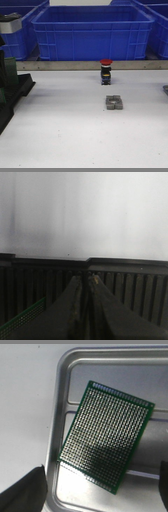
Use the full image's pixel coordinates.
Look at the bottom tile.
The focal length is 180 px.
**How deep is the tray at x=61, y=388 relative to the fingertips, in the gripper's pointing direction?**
0.072 meters

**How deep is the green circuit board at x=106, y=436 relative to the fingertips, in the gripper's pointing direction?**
0.047 meters

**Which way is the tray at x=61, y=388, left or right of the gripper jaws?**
left

